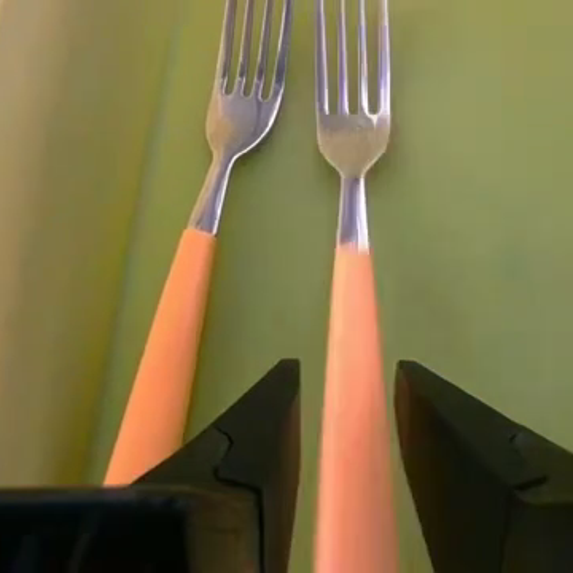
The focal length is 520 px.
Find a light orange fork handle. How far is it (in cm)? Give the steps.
Position in the image: (150, 435)
Endpoints: (143, 354), (194, 369)
Span in the image = √((194 − 143)² + (369 − 354)²) = 53 px
True span ≈ 1.4 cm
Depth = focal length × true span ÷ span in the image = 520 × 1.4 ÷ 53 = 13.7 cm
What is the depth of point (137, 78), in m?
0.16
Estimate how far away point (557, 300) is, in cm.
14.4
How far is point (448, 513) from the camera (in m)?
0.08
